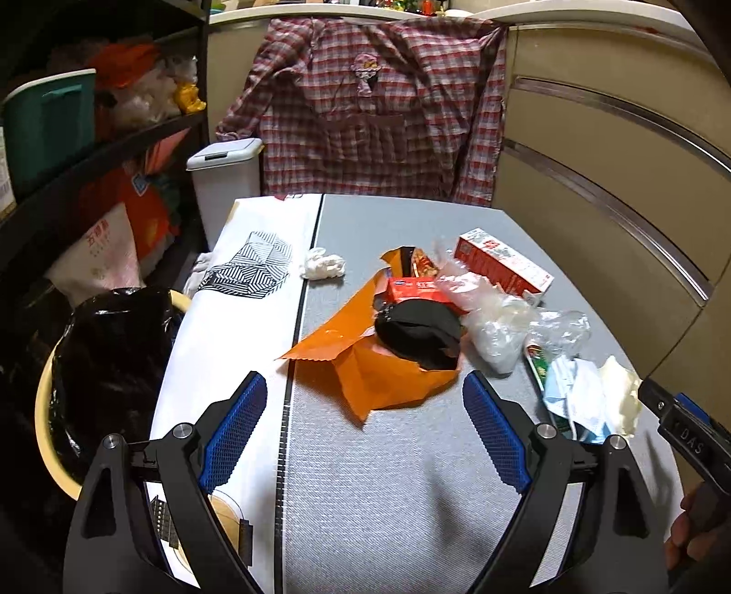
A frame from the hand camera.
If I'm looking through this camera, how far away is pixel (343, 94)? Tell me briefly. Roughly 74 centimetres from the viewpoint.
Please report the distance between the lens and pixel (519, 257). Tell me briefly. Depth: 30 centimetres.
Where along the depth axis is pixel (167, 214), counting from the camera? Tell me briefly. Close to 64 centimetres.
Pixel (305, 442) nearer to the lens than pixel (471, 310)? Yes.
